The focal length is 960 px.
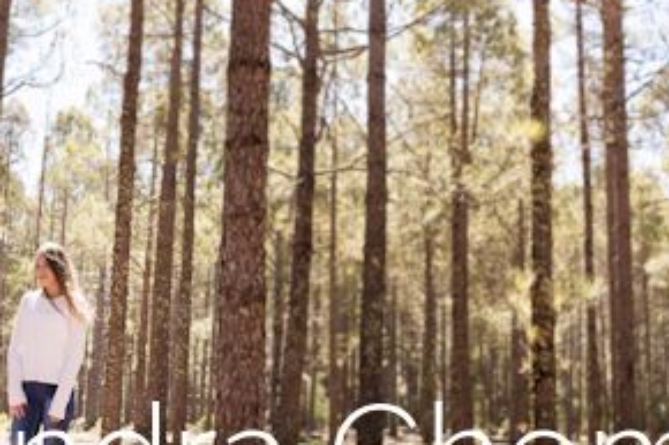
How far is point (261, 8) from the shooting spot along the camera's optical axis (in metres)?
7.00

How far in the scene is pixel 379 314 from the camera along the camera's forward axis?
14457mm

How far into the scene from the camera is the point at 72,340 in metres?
5.78

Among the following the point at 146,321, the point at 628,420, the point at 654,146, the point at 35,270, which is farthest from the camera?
the point at 146,321

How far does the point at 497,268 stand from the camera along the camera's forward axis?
102 feet

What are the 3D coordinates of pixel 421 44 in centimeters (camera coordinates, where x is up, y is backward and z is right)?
(284, -1511, 136)

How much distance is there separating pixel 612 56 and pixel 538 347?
8.45 metres

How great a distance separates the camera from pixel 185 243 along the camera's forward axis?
18179 millimetres

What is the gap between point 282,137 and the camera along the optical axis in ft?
72.4

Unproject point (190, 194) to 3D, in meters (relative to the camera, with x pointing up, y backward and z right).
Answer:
(0.54, -17.99, -2.74)

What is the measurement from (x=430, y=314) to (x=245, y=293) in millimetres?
21342

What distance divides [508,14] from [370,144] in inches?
226

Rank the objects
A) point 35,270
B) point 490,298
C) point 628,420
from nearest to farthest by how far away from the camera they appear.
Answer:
point 35,270, point 628,420, point 490,298

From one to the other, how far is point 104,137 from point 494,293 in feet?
42.9

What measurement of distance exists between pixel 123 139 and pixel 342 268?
78.1 ft

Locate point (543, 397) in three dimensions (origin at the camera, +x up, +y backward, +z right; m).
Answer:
(-1.39, -7.99, 1.67)

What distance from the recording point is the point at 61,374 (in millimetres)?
5711

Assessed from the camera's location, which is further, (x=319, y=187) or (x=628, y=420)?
(x=319, y=187)

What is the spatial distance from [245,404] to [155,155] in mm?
19073

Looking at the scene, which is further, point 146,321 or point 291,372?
point 146,321

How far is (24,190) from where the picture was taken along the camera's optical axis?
36656mm

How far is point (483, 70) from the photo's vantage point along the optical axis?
1995 cm

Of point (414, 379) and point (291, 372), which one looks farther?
point (414, 379)
